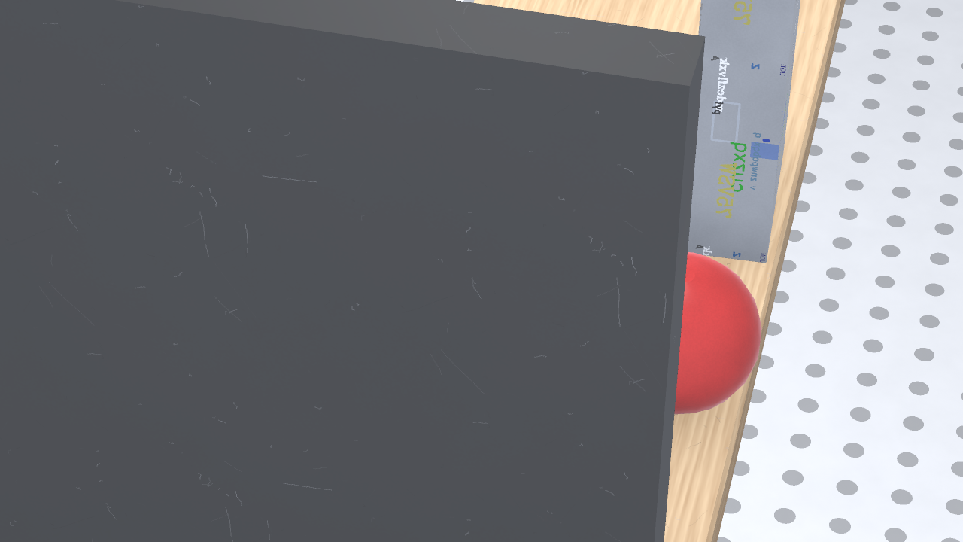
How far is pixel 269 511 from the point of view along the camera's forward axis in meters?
0.653

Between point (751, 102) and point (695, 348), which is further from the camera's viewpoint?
point (751, 102)

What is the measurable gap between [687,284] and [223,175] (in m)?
0.452

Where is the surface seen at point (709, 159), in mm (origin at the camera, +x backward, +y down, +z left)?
(-1085, -51, -104)

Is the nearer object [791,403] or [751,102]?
[751,102]

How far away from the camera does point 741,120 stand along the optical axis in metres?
1.068

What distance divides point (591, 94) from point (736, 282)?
49.0 centimetres

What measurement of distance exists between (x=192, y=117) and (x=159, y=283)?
57mm

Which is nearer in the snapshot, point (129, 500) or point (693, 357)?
point (129, 500)

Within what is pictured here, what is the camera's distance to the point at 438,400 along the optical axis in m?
0.610

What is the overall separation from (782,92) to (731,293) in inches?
4.08

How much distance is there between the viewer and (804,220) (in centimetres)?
246.2

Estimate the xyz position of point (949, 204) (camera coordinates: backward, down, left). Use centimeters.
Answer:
(-248.5, -7.0, -49.0)

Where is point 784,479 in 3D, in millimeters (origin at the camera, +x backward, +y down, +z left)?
(-2175, 191, -278)

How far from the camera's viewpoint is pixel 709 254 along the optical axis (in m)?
1.121

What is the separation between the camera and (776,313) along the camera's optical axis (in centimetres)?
235.0

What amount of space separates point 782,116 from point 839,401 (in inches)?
47.97

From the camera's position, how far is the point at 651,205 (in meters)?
0.553

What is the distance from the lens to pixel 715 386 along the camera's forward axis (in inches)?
39.62

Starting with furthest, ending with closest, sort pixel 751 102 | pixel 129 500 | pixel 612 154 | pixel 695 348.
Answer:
pixel 751 102
pixel 695 348
pixel 129 500
pixel 612 154

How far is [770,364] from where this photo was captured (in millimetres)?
2293

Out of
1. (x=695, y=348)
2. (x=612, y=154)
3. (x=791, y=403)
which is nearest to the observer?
(x=612, y=154)

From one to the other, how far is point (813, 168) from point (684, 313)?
1.561 metres
